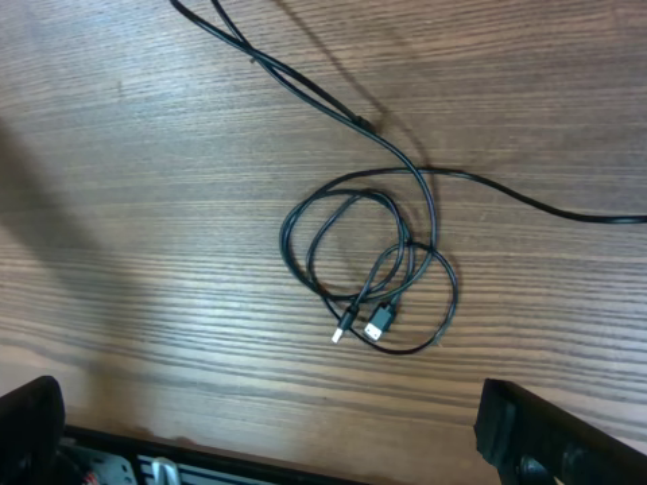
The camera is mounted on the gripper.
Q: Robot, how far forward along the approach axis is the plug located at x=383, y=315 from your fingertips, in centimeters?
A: 19.4 centimeters
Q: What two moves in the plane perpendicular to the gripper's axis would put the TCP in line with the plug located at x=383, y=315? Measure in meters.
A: right 0.074 meters and down 0.109 meters
